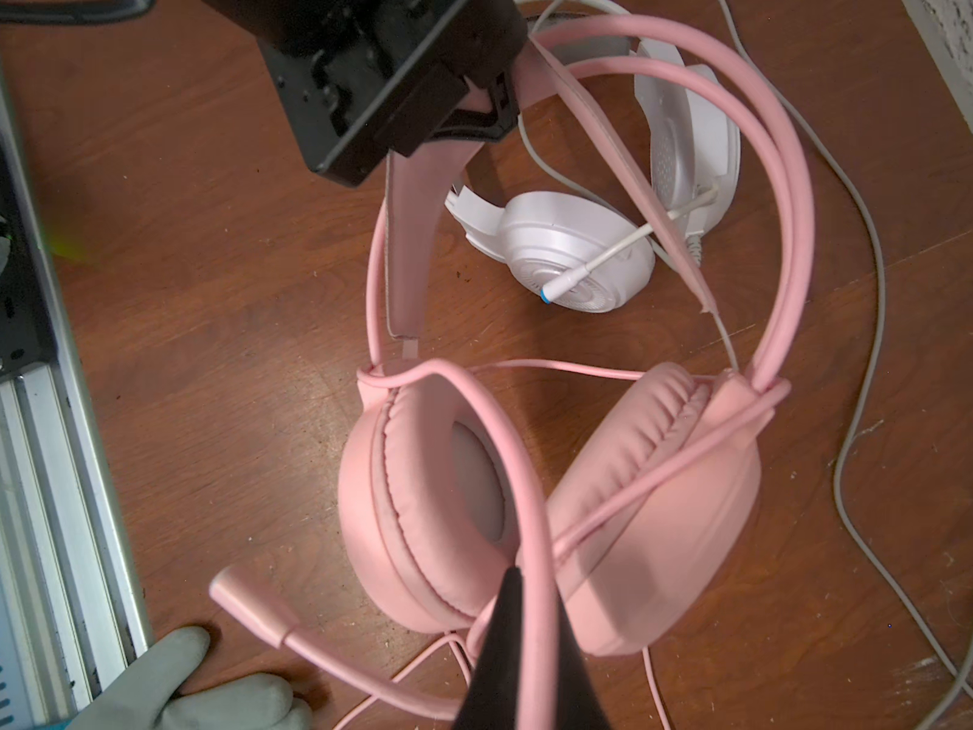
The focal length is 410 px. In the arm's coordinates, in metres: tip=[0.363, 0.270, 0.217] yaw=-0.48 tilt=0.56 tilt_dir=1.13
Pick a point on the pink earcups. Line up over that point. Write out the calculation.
Pink earcups: at (598, 472)
Going straight down, the gripper lands at: (522, 589)
Gap right in the picture: about 0.023 m
Gap up in the picture: about 0.019 m
Picture right, in the arm's axes = (cos(yaw), sin(yaw)) = (cos(-0.48), sin(-0.48)) = (0.887, -0.462)
Picture up, in the arm's axes = (-sin(yaw), cos(yaw)) = (0.462, 0.887)
Move = gap right * picture right + gap up * picture up = 0.023 * (0.887, -0.462) + 0.019 * (0.462, 0.887) = (0.029, 0.006) m
New position = tip + move = (0.363, 0.270) + (0.029, 0.006) = (0.392, 0.276) m
Distance to move = sqrt(0.029^2 + 0.006^2) = 0.030 m
Lined up before moving (within 0.02 m)? 0.030 >= 0.02, so no
